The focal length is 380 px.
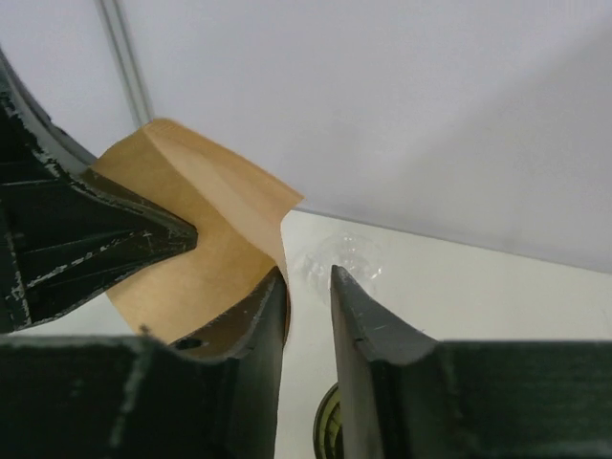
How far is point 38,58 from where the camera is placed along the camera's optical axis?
564mm

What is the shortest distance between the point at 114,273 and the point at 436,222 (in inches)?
25.72

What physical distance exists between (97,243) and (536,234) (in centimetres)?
71.9

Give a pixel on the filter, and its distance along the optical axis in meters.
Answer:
(206,258), 0.177 meters

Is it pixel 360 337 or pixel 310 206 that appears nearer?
pixel 360 337

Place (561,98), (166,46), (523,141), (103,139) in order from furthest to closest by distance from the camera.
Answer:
(103,139), (166,46), (523,141), (561,98)

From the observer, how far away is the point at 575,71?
1.631 feet

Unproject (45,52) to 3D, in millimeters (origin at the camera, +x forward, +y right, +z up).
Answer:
(571, -409, 277)

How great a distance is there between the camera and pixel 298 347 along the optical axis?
54.6cm

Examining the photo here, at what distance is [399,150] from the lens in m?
0.652

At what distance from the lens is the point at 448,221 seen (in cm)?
71.3

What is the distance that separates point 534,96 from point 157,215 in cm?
56.9

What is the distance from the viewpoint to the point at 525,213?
65.1 cm

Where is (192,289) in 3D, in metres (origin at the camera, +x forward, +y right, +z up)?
(0.179, -0.056, -0.028)

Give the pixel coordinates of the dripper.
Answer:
(337, 258)

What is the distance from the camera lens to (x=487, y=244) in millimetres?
718

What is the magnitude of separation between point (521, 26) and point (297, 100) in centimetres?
34.6

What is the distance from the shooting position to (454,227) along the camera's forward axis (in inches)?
28.17

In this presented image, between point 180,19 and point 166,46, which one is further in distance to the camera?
point 166,46
